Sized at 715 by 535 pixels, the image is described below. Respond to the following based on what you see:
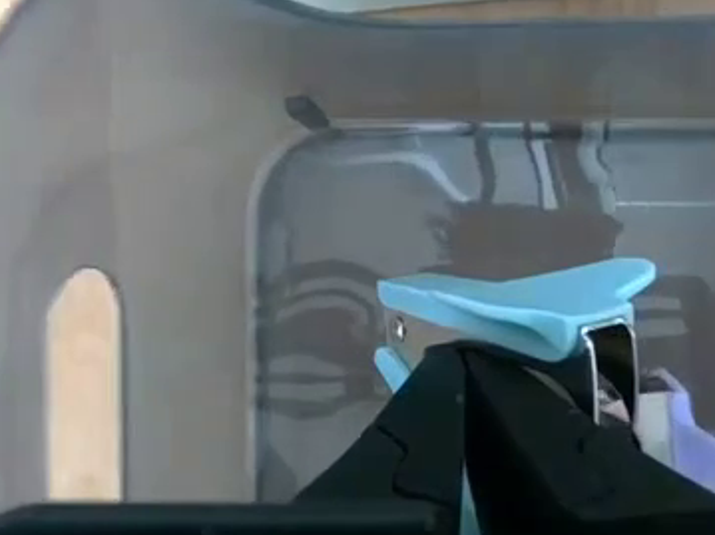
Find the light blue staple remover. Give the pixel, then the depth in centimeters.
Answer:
[522, 311], 9.9 centimeters

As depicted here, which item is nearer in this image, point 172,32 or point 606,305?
point 606,305

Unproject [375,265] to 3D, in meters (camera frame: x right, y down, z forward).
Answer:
(0.005, 0.000, 0.159)

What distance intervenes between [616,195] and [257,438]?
4.19 inches

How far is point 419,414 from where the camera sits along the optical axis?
0.08 m

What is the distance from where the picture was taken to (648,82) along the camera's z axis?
0.15m

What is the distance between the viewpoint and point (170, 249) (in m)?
0.17

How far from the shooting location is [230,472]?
0.548 feet

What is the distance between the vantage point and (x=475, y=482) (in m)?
0.09

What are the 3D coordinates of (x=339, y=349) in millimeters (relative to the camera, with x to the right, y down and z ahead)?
(-4, 20, 161)

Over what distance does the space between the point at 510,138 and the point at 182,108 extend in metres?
0.08

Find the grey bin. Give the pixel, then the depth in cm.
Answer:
(96, 134), 17.1 cm

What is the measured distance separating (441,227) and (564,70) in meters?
0.05

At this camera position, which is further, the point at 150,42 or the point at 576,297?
the point at 150,42

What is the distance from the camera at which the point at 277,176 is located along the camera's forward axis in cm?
16.3

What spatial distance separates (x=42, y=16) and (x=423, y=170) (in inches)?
4.26

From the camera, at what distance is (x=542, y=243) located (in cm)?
15.2

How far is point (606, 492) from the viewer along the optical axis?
5.8cm

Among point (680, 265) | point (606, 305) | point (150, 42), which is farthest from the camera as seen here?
point (150, 42)
